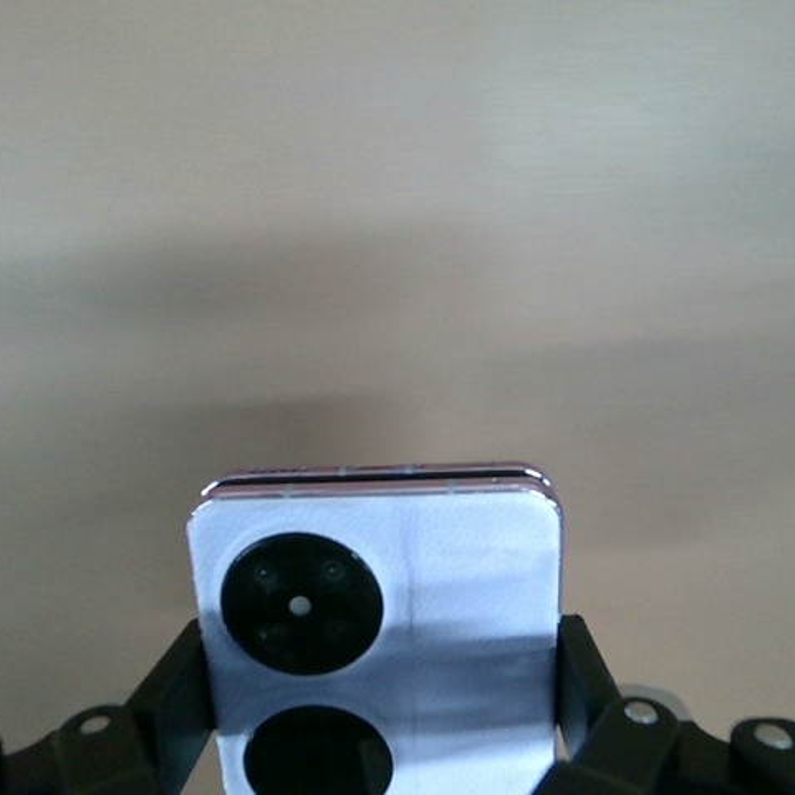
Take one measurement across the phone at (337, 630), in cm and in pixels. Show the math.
Real size: about 7.4 cm
Opposite edges: (201, 633), (555, 627)
Apparent size = sqrt((555 - 201)^2 + (633 - 627)^2) = 354 px
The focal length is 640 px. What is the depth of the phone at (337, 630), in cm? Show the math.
Depth = focal length * real size / apparent size = 640 * 7.4 / 354 = 13.4 cm
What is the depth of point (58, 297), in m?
0.234
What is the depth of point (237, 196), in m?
0.226
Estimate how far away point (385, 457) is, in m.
0.258
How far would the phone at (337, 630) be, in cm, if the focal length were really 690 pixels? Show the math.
Depth = focal length * real size / apparent size = 690 * 7.4 / 354 = 14.4 cm
